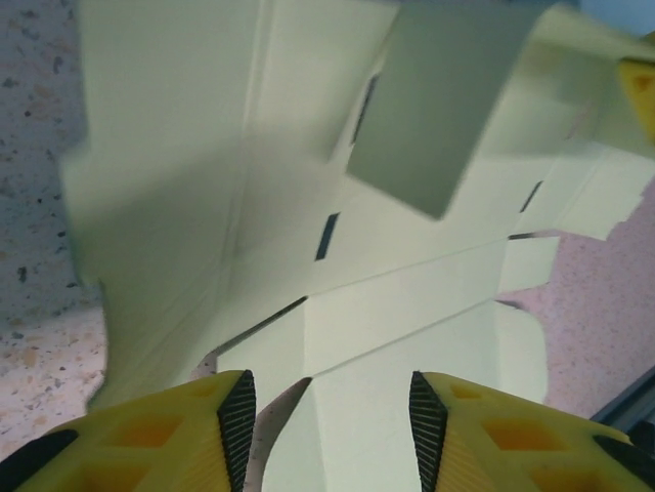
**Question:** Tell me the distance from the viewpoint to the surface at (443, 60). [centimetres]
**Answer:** approx. 9.0 cm

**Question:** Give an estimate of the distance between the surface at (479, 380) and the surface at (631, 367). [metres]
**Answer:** approx. 0.260 m

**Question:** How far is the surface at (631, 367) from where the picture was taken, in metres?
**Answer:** approx. 0.392 m

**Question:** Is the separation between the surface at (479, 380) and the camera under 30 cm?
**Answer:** yes

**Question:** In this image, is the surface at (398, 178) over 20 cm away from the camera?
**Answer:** no

